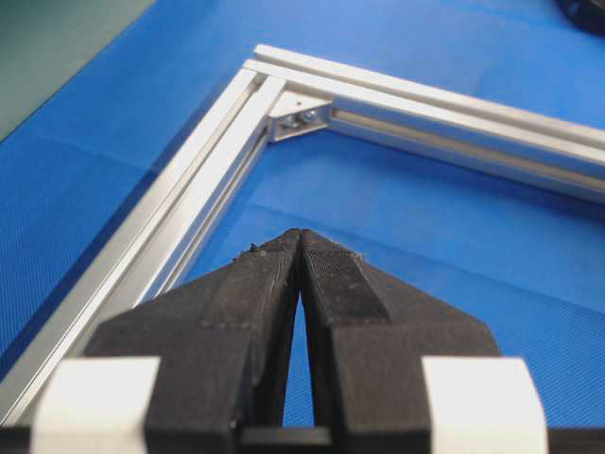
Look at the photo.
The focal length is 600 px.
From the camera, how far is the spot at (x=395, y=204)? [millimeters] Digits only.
331
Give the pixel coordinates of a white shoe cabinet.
not in frame
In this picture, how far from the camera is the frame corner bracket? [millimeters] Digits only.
363
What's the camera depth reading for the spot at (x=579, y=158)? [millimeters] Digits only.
329
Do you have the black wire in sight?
no
